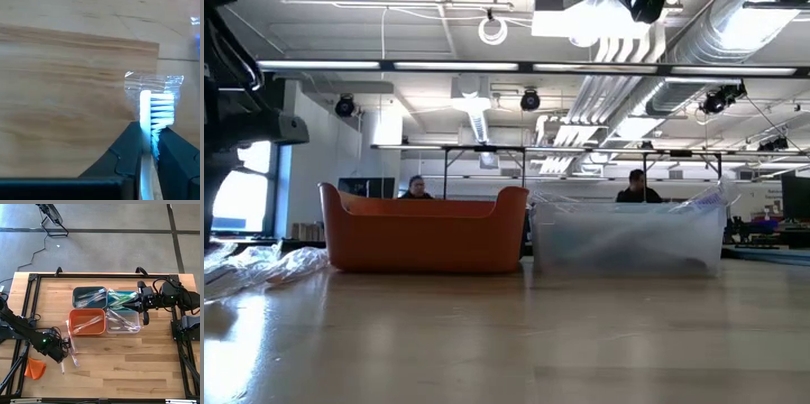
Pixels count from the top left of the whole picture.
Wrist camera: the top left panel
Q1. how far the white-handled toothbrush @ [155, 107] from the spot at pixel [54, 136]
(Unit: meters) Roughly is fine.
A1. Close to 0.06 m.

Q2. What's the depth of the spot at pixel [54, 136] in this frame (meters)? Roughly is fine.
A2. The camera is 0.12 m from the spot at pixel [54, 136].

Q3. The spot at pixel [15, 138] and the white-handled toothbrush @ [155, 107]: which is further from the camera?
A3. The spot at pixel [15, 138] is farther.

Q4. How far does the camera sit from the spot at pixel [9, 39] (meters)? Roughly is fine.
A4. 0.11 m from the camera.

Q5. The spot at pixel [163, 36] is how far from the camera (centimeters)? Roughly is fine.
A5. Its depth is about 11 cm.

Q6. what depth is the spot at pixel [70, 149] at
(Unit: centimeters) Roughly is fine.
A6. 12 cm or so.

